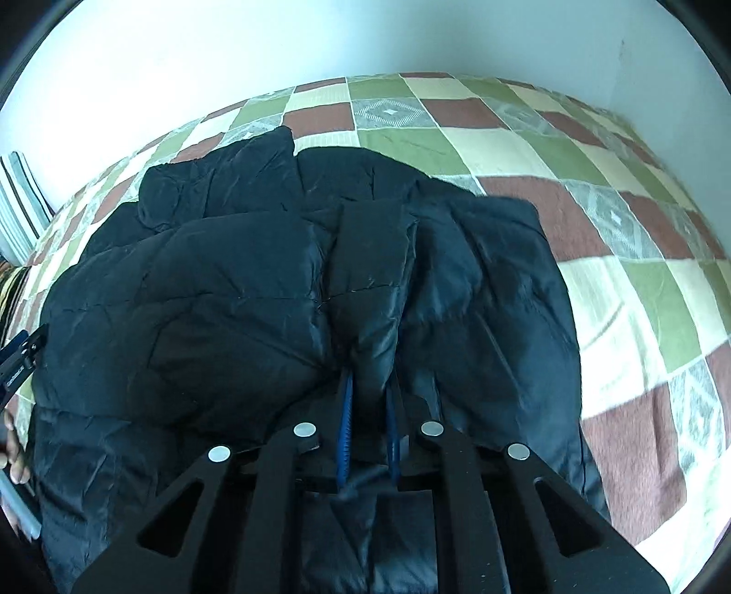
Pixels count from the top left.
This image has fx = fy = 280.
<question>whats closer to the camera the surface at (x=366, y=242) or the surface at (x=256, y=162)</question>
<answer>surface at (x=366, y=242)</answer>
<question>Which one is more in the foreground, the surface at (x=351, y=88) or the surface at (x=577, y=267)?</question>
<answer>surface at (x=577, y=267)</answer>
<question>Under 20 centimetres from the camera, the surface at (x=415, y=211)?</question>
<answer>Yes</answer>
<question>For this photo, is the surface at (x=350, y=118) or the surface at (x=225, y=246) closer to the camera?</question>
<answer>surface at (x=225, y=246)</answer>
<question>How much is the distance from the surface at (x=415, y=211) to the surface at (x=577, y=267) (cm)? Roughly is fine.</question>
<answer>13</answer>
